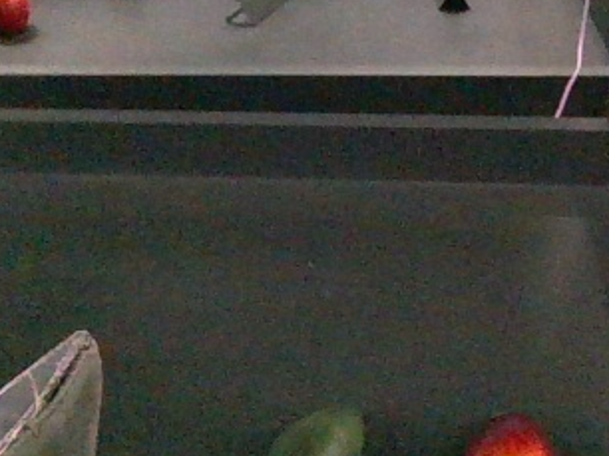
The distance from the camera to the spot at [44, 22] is 127.8 centimeters.
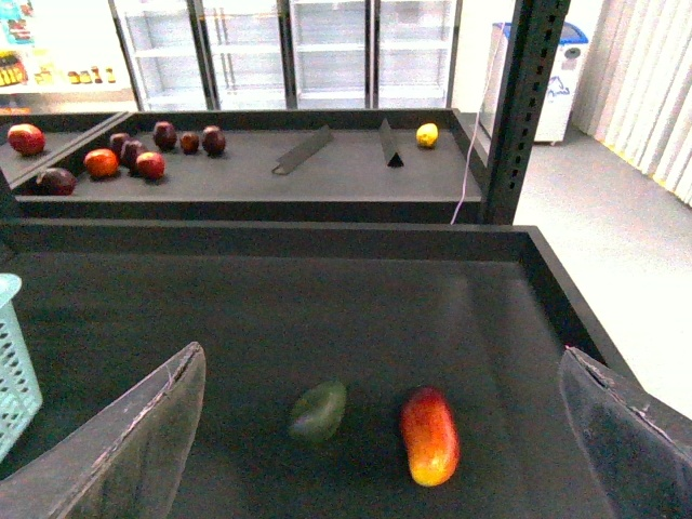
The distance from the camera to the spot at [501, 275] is 82.3 centimeters.
